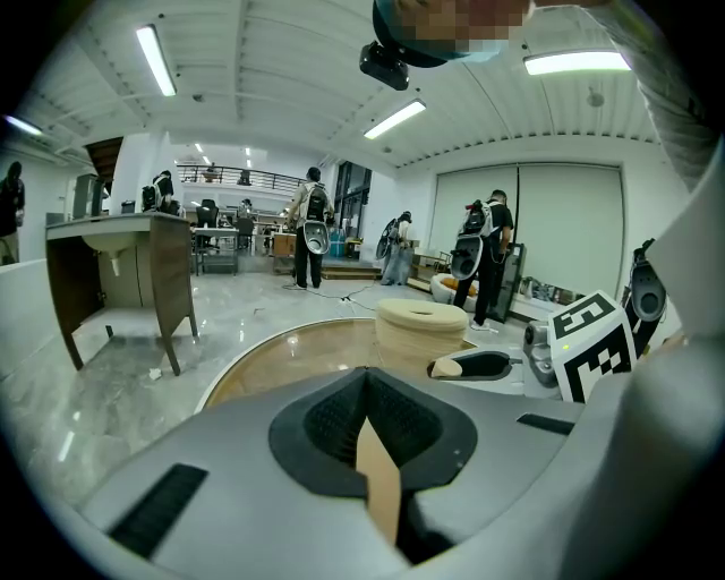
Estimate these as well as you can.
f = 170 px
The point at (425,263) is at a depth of 359cm.
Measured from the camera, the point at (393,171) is 417cm away.
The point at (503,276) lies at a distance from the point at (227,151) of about 724cm.
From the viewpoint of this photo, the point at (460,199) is 314cm away.
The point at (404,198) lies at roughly 414cm from the camera.
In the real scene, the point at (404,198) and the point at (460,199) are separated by 148cm, point to point.
